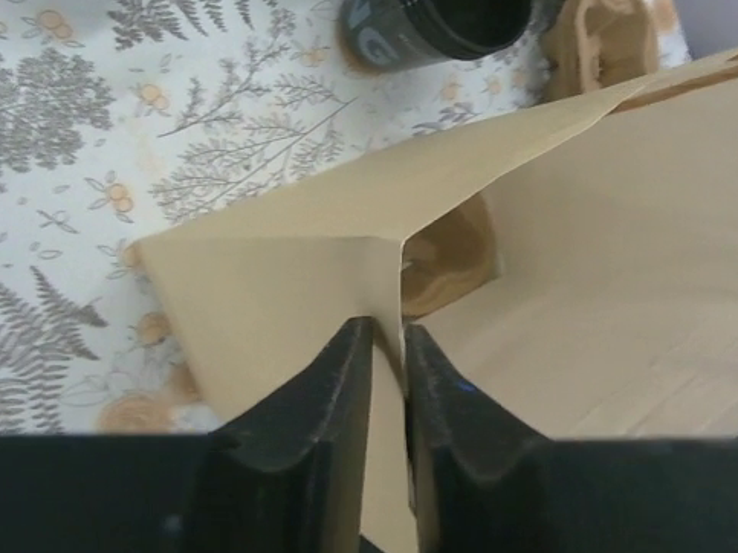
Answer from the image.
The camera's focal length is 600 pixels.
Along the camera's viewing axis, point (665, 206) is 0.310 m out.
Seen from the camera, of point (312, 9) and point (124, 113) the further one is point (312, 9).
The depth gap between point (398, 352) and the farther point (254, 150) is 0.245 m.
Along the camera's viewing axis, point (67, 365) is 0.333 m out.
